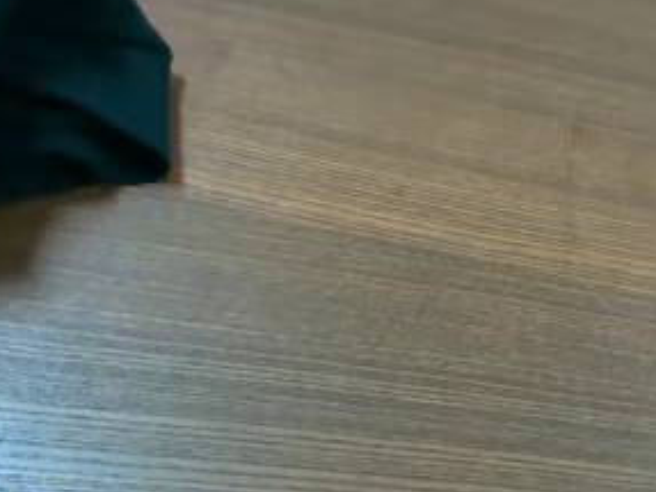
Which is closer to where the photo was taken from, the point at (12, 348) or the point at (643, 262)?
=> the point at (12, 348)
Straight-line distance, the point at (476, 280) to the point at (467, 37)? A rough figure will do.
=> about 165 mm
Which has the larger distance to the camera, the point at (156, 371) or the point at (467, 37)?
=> the point at (467, 37)
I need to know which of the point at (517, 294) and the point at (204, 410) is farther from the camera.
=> the point at (517, 294)
